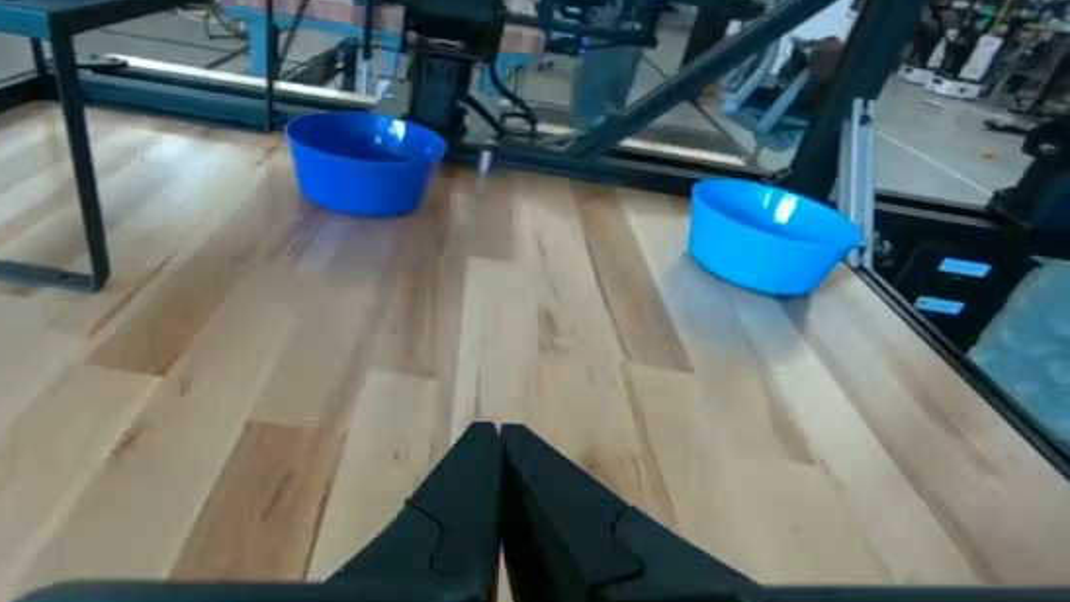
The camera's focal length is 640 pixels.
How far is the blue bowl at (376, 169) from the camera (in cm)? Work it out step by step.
Physical span ≈ 10.1 cm
Edges: (292, 154), (434, 174)
Apparent span = √((434 − 292)² + (174 − 154)²) = 143 px
Depth = focal length × physical span / apparent span = 640 × 10.1 / 143 = 45.2 cm
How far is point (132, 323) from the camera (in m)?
0.32
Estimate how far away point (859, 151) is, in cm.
54.0
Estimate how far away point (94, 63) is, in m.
0.62
